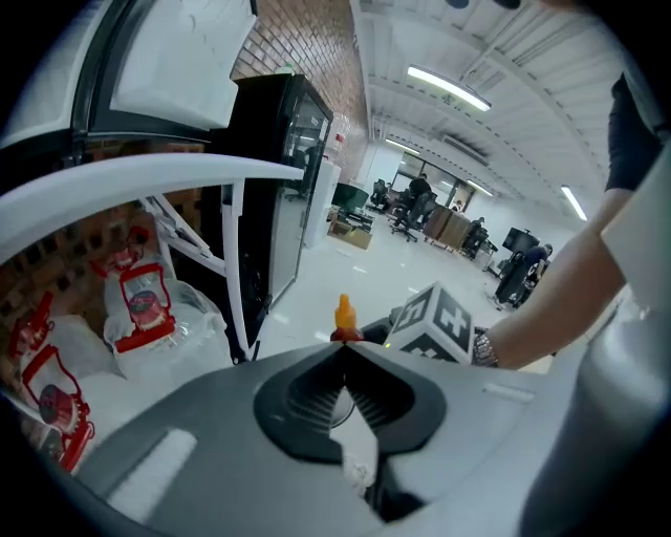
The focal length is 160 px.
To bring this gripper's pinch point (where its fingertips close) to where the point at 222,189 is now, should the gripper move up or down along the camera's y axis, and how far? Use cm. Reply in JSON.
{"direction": "up", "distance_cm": 19.1}

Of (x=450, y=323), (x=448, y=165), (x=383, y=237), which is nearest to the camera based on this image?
(x=450, y=323)

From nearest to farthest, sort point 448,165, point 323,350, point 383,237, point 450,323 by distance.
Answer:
point 323,350 < point 450,323 < point 383,237 < point 448,165

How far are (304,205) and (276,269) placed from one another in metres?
0.35

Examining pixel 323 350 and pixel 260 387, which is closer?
pixel 260 387

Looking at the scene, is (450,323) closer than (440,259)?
Yes

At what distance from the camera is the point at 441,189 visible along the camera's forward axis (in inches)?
160.08

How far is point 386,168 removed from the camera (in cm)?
414.7

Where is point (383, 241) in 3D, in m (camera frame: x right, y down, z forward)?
(0.746, -0.410, 2.633)

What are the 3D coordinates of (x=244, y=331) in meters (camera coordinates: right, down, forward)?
(-0.320, 0.224, 0.464)

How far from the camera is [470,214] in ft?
13.29

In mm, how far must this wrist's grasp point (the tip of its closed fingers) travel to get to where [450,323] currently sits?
91

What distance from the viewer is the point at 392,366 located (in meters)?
0.07

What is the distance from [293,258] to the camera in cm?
89.9

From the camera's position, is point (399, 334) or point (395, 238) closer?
point (399, 334)

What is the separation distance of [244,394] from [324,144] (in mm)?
904

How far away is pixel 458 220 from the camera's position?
11.523 feet

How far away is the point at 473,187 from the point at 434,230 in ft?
7.54

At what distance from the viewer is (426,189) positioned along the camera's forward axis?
3.07m

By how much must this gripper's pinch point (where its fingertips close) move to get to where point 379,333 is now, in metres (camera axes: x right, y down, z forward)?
(0.058, 0.060, 0.139)

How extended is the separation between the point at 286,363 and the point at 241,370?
23mm

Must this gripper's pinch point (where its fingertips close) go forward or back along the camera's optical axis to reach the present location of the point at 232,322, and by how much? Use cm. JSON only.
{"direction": "forward", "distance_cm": 35.3}

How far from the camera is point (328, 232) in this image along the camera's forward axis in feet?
6.70

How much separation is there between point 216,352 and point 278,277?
20.53 inches

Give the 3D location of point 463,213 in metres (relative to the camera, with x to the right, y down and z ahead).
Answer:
(3.966, -1.670, 4.151)

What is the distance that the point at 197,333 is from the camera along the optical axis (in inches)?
8.99

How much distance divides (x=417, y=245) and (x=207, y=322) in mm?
3633
